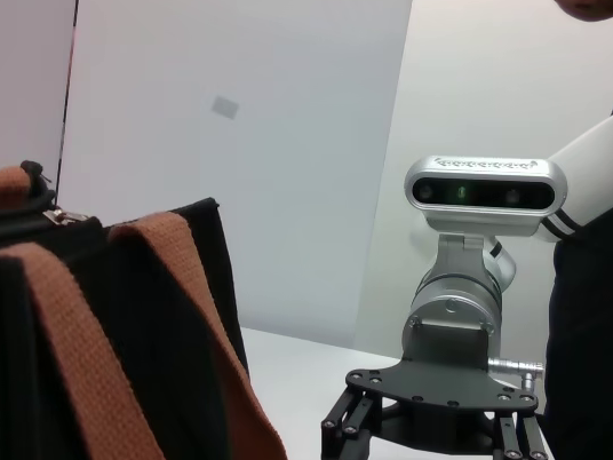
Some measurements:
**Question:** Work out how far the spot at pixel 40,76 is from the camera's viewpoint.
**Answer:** roughly 0.831 m

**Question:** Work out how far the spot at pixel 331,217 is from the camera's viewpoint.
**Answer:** roughly 0.882 m

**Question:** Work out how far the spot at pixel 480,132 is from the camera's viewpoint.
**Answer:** roughly 1.692 m

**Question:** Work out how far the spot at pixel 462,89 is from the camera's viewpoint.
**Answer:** roughly 1.683 m

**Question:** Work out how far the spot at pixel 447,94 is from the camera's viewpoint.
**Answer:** roughly 1.687 m

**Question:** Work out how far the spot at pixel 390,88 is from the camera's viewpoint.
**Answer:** roughly 0.853 m

